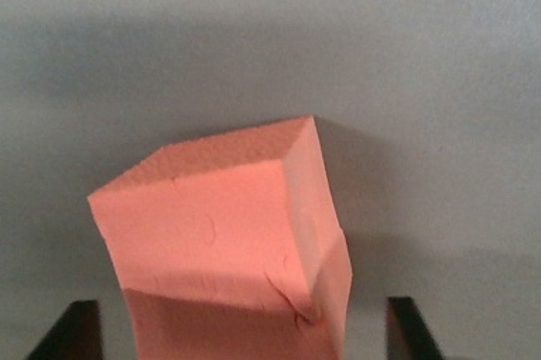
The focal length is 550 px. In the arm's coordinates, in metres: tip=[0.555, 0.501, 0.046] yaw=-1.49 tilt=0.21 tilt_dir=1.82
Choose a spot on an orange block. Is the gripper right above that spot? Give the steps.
Orange block: at (228, 256)
Going straight down, the gripper lands at: (244, 313)
Offset right in the picture ≈ 0.001 m
Offset up in the picture ≈ 0.024 m
Picture right, in the arm's axes = (cos(yaw), sin(yaw)) = (cos(-1.49), sin(-1.49)) = (0.081, -0.997)
Picture up, in the arm's axes = (-sin(yaw), cos(yaw)) = (0.997, 0.081)
Move = offset right × picture right + offset up × picture up = 0.001 × (0.081, -0.997) + 0.024 × (0.997, 0.081) = (0.024, 0.001) m
Goal = tip + move = (0.555, 0.501) + (0.024, 0.001) = (0.579, 0.502) m
Distance to move = √(0.024² + 0.001²) = 0.024 m
Lined up (within 0.02 m)? 0.024 ≥ 0.02, so no
